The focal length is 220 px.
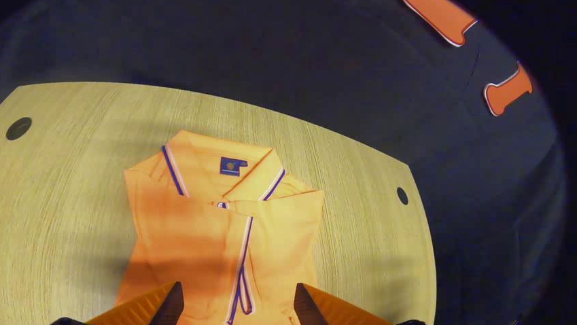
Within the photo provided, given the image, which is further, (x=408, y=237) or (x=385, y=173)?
(x=385, y=173)

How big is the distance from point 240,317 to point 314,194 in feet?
0.751

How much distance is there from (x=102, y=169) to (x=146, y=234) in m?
0.124

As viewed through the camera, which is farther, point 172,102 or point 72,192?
point 172,102

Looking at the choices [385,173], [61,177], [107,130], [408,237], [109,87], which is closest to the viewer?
[61,177]

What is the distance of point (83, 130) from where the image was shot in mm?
225

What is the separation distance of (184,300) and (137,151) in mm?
236

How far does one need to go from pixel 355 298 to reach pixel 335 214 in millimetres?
169

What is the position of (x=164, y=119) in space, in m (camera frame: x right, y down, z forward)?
(-0.199, -0.091, 0.315)

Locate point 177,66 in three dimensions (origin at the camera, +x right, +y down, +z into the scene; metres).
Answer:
(-0.183, -0.208, 0.320)

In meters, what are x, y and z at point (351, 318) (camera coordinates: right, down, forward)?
(0.041, 0.091, 0.086)

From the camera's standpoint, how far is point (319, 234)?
32.0 cm

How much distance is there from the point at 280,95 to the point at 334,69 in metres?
0.123

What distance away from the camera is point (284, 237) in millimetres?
277

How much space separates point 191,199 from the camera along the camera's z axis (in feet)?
0.814

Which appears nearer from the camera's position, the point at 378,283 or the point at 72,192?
the point at 72,192

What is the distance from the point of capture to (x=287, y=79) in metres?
0.382

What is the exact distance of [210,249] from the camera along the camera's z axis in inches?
8.69

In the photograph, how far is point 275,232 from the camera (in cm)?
27.5

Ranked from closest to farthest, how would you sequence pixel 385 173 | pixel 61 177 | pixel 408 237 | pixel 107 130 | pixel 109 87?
pixel 61 177 → pixel 107 130 → pixel 109 87 → pixel 408 237 → pixel 385 173

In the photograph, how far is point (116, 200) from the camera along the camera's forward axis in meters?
0.199

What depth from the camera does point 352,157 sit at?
0.504 m

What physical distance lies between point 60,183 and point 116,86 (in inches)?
10.04
